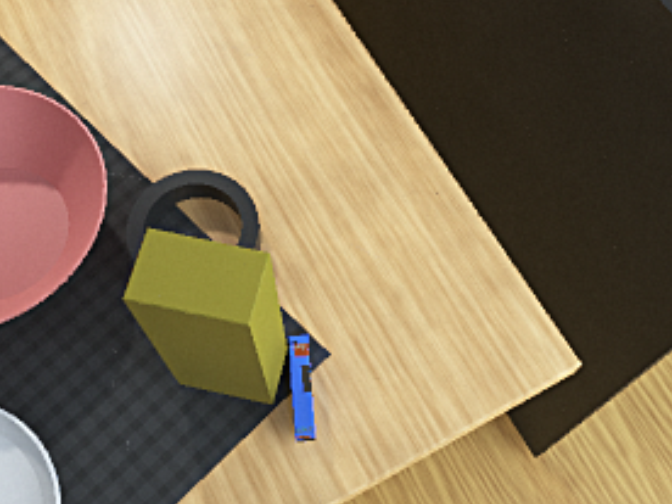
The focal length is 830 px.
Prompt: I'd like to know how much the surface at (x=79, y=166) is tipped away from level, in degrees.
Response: 51 degrees

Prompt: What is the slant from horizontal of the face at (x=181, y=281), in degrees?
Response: 0 degrees

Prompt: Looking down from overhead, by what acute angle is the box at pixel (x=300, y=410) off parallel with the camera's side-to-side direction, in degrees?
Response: 85 degrees

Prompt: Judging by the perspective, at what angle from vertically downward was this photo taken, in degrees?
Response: 24 degrees

